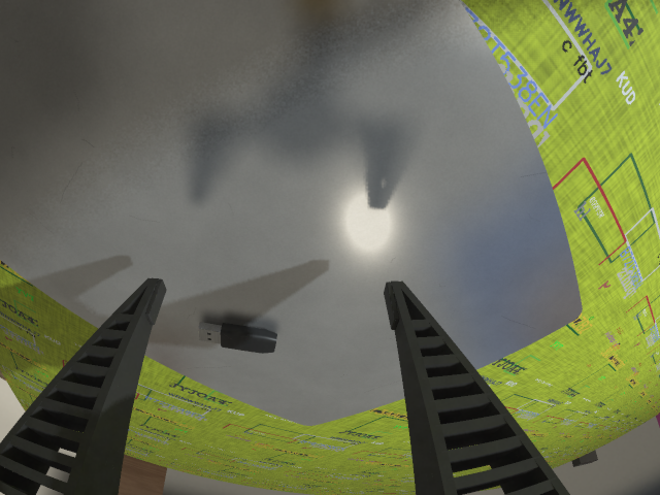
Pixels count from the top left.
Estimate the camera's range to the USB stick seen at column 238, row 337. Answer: 162 millimetres
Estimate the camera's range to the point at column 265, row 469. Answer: 429 millimetres
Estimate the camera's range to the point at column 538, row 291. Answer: 157 millimetres
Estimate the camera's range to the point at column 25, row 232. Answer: 121 millimetres
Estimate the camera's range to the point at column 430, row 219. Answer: 124 millimetres
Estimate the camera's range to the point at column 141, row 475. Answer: 926 millimetres
